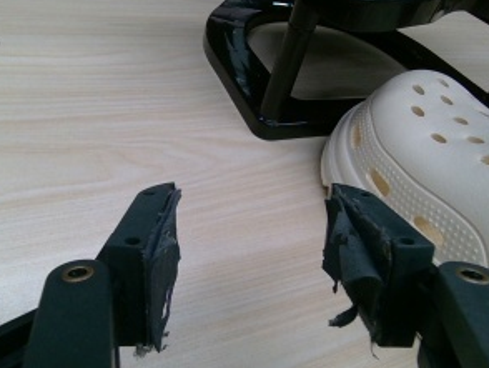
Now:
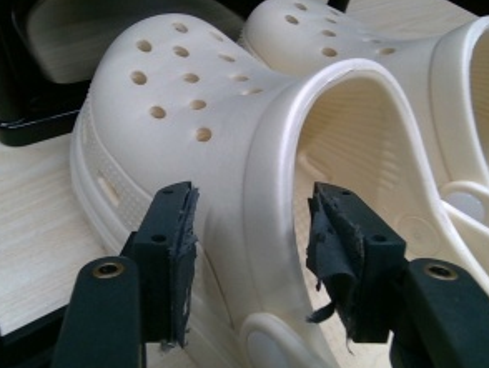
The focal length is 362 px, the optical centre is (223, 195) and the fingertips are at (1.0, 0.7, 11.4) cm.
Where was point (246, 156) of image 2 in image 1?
out of view
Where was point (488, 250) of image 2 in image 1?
out of view
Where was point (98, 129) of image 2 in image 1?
[381, 139]
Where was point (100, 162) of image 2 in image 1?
[378, 163]
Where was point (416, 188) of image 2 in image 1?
out of view
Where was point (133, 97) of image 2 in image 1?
[415, 123]
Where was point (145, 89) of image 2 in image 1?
[424, 120]
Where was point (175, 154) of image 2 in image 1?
[463, 169]
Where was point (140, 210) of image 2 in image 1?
[415, 203]
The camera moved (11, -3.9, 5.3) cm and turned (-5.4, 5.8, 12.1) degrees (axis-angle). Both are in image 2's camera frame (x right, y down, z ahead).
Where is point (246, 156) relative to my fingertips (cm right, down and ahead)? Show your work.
In image 1: out of view, so can't triangulate
Estimated depth ≈ 11.0 cm
Right of the camera = (x - centre x) * depth / focal length = (246 - 223) * 11.0 / 362 = 0.7 cm
Down from the camera = (y - centre y) * depth / focal length = (156 - 195) * 11.0 / 362 = -1.2 cm
From the fingertips = (right, down, depth) - fingertips = (0.7, -1.2, 11.0) - (1.0, 0.7, 11.4) = (-0.3, -1.9, -0.4) cm
Is that point where the fingertips would close? no
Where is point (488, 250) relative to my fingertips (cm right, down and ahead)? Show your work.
In image 1: out of view, so can't triangulate
Estimated depth ≈ 12.7 cm
Right of the camera = (x - centre x) * depth / focal length = (488 - 223) * 12.7 / 362 = 9.3 cm
Down from the camera = (y - centre y) * depth / focal length = (250 - 195) * 12.7 / 362 = 1.9 cm
From the fingertips = (right, down, depth) - fingertips = (9.3, 1.9, 12.7) - (1.0, 0.7, 11.4) = (8.3, 1.2, 1.3) cm
Is that point where the fingertips would close? no
